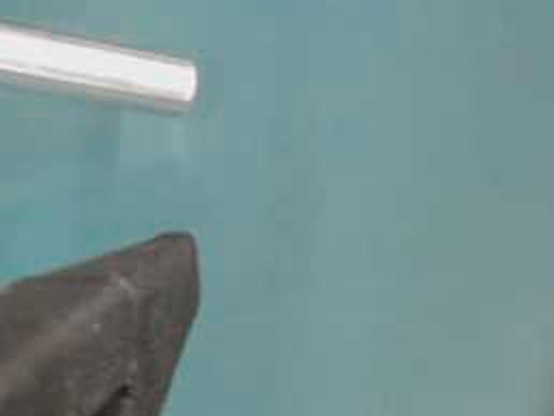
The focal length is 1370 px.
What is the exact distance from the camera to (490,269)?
11.26 inches

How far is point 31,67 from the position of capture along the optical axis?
0.809ft

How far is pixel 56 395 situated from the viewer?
0.389 ft

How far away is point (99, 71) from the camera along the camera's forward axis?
252 mm

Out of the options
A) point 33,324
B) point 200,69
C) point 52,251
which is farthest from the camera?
point 200,69

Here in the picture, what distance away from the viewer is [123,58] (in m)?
0.255

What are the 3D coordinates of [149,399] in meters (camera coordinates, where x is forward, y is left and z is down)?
(0.150, 0.014, 0.021)

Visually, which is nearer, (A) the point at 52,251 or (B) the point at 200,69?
(A) the point at 52,251

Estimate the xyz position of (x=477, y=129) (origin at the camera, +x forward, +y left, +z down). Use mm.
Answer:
(297, -44, -17)

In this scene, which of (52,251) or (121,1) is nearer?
(52,251)

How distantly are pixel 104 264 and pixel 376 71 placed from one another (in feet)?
0.524

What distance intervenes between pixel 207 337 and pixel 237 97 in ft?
0.172

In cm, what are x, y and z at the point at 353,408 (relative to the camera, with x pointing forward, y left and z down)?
(26.9, -1.5, 3.9)

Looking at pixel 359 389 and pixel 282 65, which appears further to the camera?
pixel 282 65

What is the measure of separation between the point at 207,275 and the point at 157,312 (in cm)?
12.3

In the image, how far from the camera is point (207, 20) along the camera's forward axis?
29.3 centimetres

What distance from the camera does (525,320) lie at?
28.3 centimetres

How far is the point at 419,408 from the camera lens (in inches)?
10.70

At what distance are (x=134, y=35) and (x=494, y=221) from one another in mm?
86

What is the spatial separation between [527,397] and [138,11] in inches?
4.50

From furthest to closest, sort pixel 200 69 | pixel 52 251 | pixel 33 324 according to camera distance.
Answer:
pixel 200 69 > pixel 52 251 > pixel 33 324

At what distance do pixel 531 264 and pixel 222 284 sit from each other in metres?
0.067

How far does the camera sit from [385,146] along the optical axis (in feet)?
0.954
